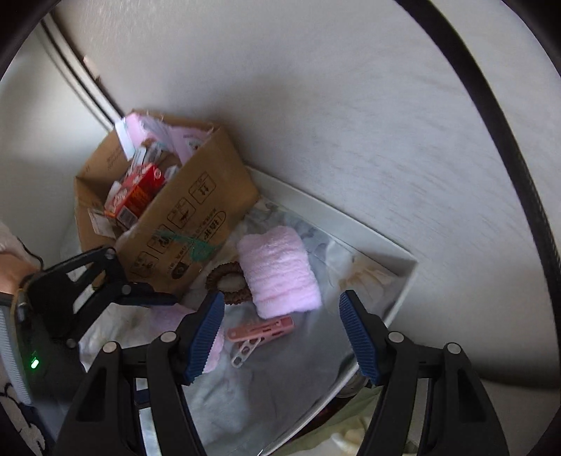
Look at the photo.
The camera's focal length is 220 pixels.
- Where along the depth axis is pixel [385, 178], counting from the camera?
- Roughly 107 millimeters
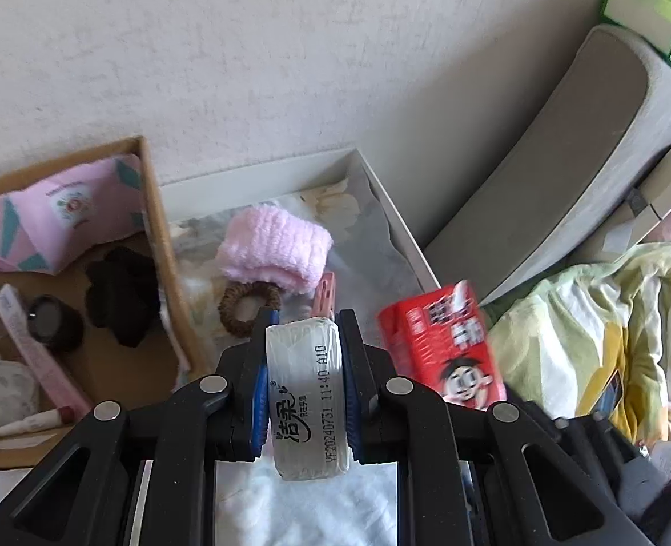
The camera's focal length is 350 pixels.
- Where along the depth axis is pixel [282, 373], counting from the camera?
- Roughly 97 millimeters
